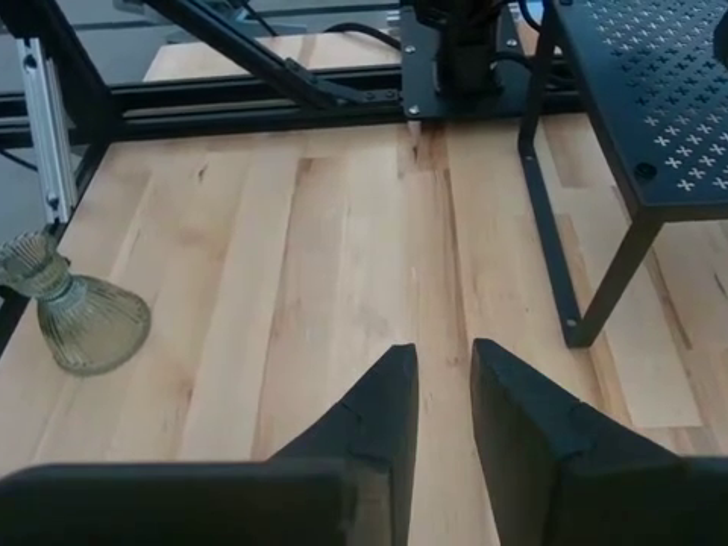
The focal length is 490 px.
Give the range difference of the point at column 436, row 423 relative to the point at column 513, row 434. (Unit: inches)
8.8 in
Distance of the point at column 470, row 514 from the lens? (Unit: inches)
10.4 in
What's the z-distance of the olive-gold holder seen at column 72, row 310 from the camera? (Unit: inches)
12.9 in
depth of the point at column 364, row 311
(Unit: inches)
13.9 in
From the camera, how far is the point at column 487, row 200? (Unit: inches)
15.9 in
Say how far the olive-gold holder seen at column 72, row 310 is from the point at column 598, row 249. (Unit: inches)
14.5 in
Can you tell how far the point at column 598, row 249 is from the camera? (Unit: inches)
14.2 in
